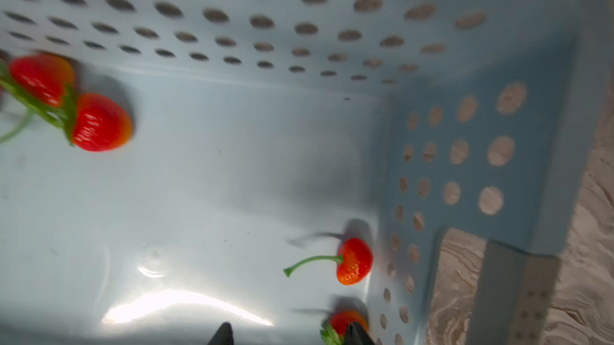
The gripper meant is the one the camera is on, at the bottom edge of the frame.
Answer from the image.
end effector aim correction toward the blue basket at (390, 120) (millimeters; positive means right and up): [+56, +67]
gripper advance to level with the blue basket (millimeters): 83
